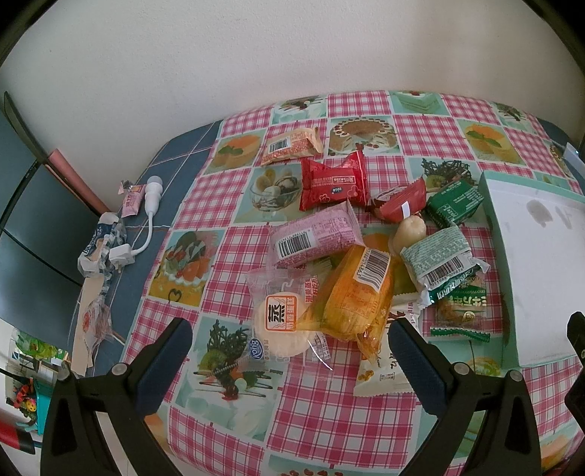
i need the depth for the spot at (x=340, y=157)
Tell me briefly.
Estimated at 32.9 cm.
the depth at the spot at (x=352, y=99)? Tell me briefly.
Roughly 39.1 cm from the viewpoint.
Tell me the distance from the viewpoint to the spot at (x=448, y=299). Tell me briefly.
Roughly 16.1 cm from the viewpoint.
